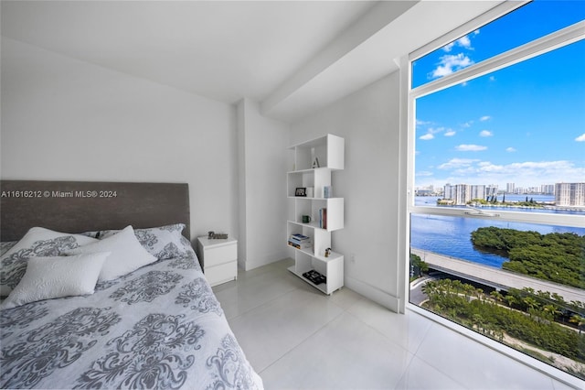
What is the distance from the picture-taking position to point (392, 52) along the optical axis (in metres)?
1.64

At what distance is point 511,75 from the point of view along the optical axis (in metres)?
1.38

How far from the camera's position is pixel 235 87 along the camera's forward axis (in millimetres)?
2518

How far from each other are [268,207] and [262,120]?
141 cm

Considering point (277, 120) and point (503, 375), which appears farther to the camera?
point (277, 120)

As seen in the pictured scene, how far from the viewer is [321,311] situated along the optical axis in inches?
74.4

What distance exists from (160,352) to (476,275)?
7.36 feet

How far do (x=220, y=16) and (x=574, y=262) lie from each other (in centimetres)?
306

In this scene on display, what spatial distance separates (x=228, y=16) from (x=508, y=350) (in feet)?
11.1

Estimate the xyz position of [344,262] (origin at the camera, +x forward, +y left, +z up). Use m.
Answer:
(2.39, -0.66, -0.86)

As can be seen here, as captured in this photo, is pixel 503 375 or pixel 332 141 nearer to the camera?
pixel 503 375

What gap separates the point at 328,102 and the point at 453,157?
63.0 inches

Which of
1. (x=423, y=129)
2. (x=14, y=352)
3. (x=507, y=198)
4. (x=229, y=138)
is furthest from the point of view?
(x=229, y=138)

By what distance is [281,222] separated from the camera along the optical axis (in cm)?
332

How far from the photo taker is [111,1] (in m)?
1.39

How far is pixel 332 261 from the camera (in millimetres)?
2229

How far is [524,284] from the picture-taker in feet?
4.48

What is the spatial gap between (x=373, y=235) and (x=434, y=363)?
3.55ft

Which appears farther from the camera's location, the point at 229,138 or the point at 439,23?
the point at 229,138

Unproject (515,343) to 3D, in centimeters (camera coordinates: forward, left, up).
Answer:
(141, -167, -112)

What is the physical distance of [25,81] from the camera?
1768 mm

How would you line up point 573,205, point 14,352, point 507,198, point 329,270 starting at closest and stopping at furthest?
point 14,352 < point 573,205 < point 507,198 < point 329,270

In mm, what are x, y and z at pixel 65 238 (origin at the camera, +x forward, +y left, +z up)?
(1569, 1904, -364)
